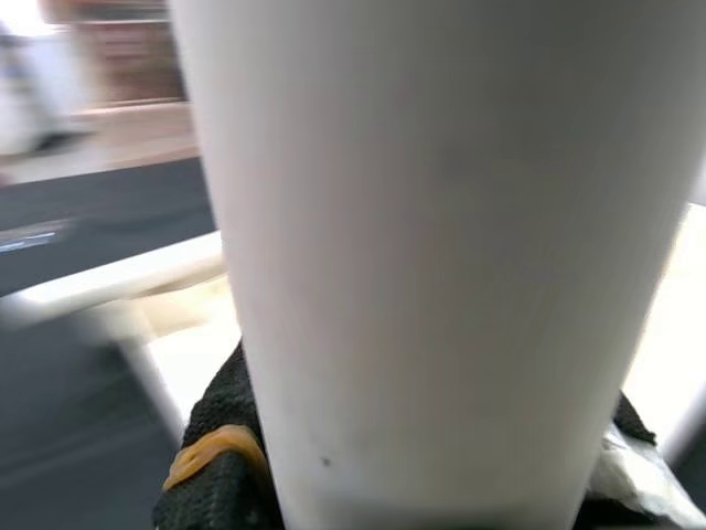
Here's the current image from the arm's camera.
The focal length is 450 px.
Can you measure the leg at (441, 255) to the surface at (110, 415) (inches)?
12.0 inches
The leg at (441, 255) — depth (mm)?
48 millimetres
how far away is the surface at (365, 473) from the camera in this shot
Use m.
0.062 metres
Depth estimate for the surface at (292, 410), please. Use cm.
6.2 centimetres
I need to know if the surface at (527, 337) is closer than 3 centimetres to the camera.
no
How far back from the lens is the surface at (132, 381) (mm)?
307 millimetres
